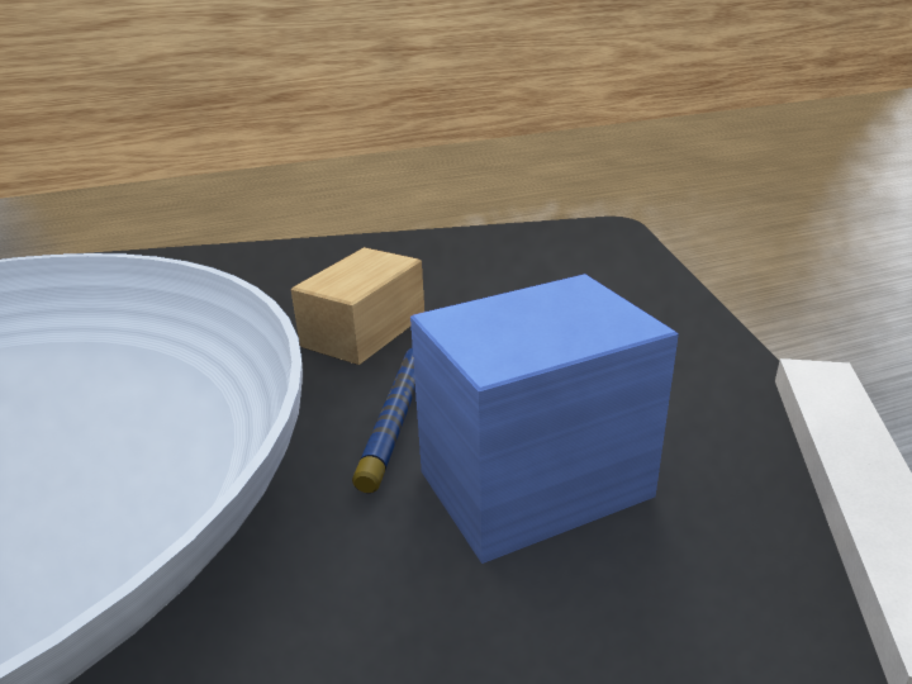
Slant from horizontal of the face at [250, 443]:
32°
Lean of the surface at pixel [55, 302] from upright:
44°
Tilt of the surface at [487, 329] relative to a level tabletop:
0°
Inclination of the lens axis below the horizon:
30°
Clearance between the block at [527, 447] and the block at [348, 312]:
7.1 centimetres
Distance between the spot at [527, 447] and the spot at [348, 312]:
11.6 centimetres
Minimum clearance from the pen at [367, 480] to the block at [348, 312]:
1.4 centimetres
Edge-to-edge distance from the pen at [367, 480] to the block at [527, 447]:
1.0 centimetres
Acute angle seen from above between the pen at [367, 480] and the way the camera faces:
10°
